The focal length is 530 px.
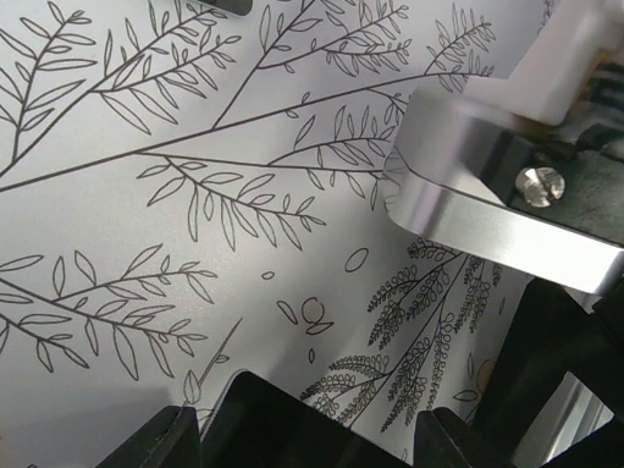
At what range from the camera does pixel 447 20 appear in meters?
0.14

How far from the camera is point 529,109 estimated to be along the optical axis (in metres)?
0.08

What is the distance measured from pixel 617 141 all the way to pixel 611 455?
4.14 inches

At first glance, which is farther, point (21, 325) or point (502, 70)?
point (502, 70)

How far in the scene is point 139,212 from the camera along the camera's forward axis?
0.09 m

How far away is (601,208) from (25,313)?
0.09 m

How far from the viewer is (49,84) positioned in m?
0.08

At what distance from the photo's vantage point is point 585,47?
77mm

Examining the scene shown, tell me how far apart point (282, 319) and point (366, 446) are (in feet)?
0.13

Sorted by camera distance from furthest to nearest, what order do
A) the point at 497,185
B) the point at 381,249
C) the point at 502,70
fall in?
the point at 502,70 > the point at 381,249 > the point at 497,185

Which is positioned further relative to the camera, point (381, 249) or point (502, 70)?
point (502, 70)

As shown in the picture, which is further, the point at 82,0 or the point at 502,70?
the point at 502,70

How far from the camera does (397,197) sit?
0.286ft

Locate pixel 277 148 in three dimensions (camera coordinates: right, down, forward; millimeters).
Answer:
(-7, -18, 109)

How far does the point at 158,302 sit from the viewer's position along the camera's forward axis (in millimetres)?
95

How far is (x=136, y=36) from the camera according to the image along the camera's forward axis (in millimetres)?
91

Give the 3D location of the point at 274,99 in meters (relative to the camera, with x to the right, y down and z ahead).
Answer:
(-0.008, -0.027, 0.109)

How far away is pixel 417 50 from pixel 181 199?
0.242 ft

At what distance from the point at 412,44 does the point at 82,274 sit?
0.310 ft

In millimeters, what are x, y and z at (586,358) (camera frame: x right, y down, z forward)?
(69, 32, 134)

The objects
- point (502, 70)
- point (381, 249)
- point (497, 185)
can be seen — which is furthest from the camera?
point (502, 70)

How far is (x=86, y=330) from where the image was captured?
8.7 centimetres

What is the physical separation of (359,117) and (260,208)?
3.4 cm
